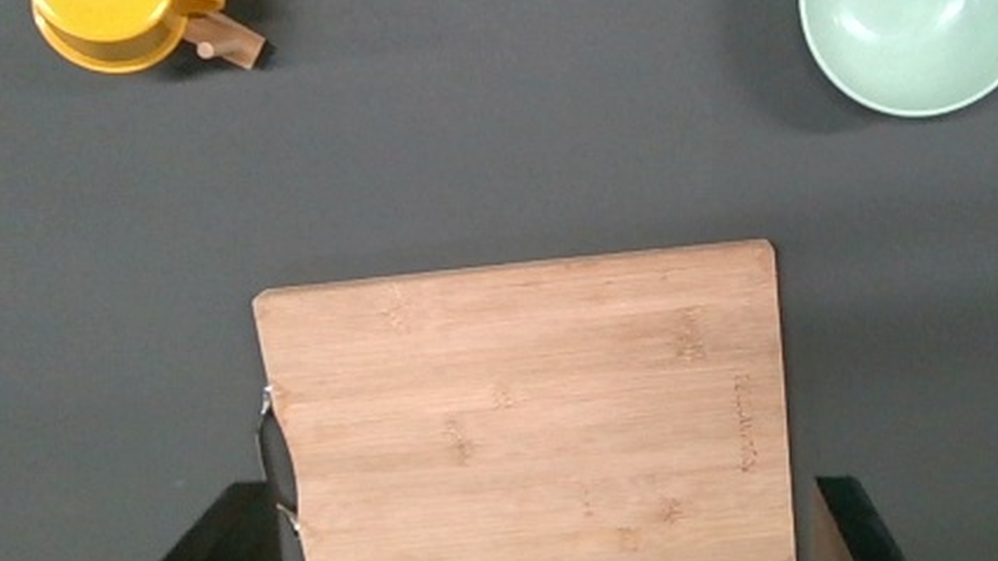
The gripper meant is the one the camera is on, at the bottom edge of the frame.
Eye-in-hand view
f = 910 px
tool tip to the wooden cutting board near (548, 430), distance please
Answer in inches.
17.2 in
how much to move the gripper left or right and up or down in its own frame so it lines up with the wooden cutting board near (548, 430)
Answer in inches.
1.1 in to the left, 5.1 in down
